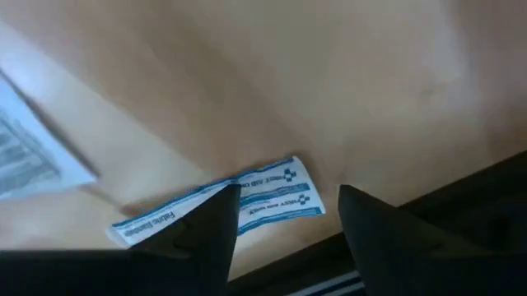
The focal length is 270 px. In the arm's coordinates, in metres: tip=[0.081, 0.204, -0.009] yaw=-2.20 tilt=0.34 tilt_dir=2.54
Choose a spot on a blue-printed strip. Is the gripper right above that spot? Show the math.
Blue-printed strip: pixel (263, 193)
Spot straight below the gripper: (290, 194)
Error right in the picture ≈ -0.011 m
Error up in the picture ≈ 0.006 m
Picture right, in the arm's axes = (cos(yaw), sin(yaw)) = (cos(-2.20), sin(-2.20)) = (-0.589, -0.808)
Picture up, in the arm's axes = (-sin(yaw), cos(yaw)) = (0.808, -0.589)
Move = error right × picture right + error up × picture up = -0.011 × (-0.589, -0.808) + 0.006 × (0.808, -0.589) = (0.011, 0.005) m
Goal = tip + move = (0.081, 0.204) + (0.011, 0.005) = (0.092, 0.209) m
Distance to move = √(0.011² + 0.005²) = 0.012 m
Lined up (within 0.02 m)? 0.012 < 0.02, so yes
